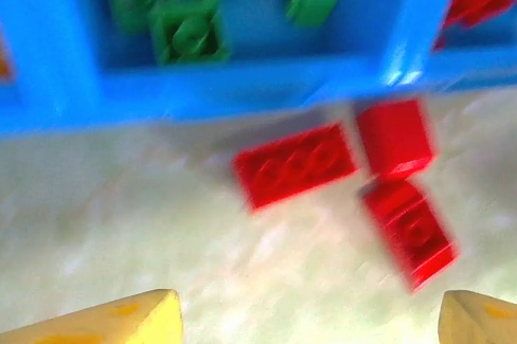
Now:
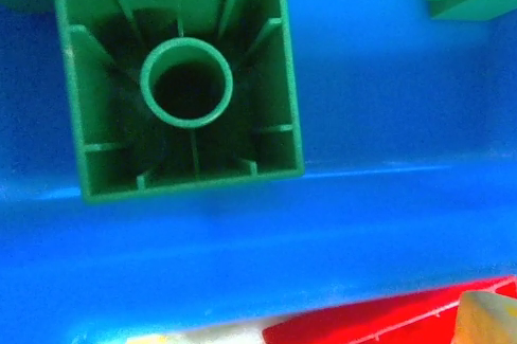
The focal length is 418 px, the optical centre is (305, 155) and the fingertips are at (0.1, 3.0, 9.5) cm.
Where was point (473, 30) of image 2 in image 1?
[314, 29]
